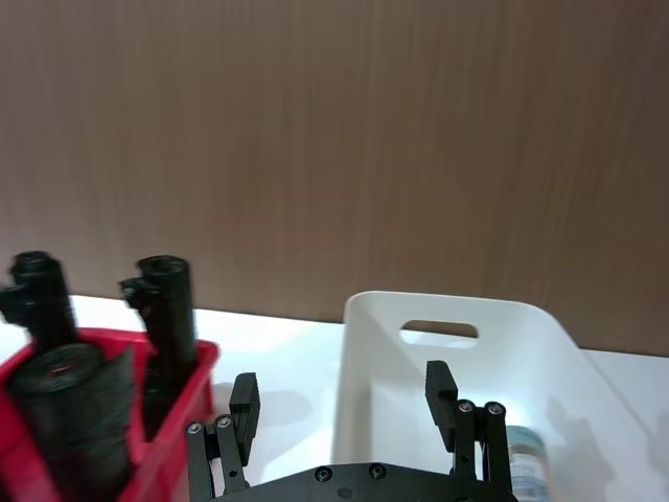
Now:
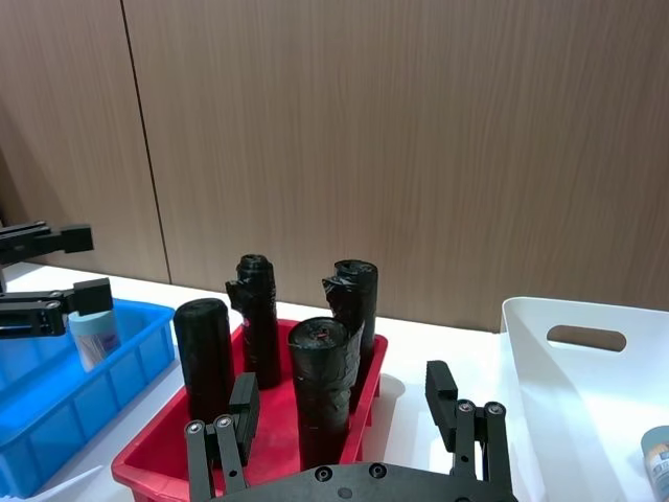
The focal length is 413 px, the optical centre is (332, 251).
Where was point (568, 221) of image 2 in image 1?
[427, 204]
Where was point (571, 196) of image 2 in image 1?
[429, 176]
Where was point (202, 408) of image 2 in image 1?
out of view
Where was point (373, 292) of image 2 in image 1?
[185, 295]
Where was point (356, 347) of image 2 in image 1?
[121, 379]
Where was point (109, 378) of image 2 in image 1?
out of view
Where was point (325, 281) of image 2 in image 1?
[123, 285]
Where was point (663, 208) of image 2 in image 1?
[516, 191]
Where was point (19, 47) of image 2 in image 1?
out of view
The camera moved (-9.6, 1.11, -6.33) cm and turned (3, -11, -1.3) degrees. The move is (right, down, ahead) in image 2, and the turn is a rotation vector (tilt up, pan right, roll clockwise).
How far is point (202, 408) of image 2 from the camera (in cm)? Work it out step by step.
In image 1: out of view, so can't triangulate
Estimated depth ≈ 35.8 cm
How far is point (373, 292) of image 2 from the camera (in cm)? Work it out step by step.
In image 1: (185, 295)
Lens distortion: small
With the camera's turn undone = (185, 295) rotated by (-3, 11, 1.3) degrees = (268, 312)
Shift in x = 268 - 373 = -105 px
Pixels from centre = 268 - 332 = -64 px
Depth = (focal length · move right - pixels from centre · move ahead) / shift = (413 · (-9.6) - (-64) · (-6.33)) / (-105) = (-3964.8 - 405.12) / (-105) = -4369.92 / (-105) = 41.6 cm
